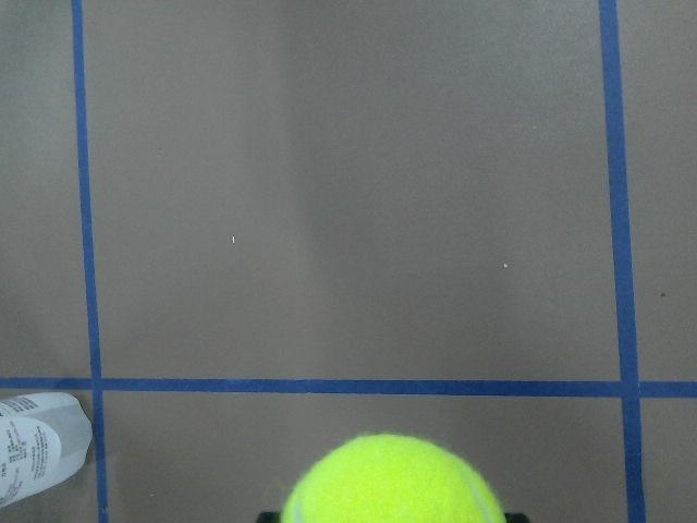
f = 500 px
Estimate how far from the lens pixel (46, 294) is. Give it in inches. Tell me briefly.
Depth: 16.9 inches.

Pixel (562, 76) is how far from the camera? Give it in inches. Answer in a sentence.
It's about 12.6 inches away.

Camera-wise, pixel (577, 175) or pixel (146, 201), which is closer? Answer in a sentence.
Pixel (577, 175) is nearer the lens.

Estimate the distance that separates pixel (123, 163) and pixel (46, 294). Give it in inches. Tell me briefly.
Around 5.3 inches.

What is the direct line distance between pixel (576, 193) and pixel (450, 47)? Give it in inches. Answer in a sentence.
It comes to 5.0 inches.

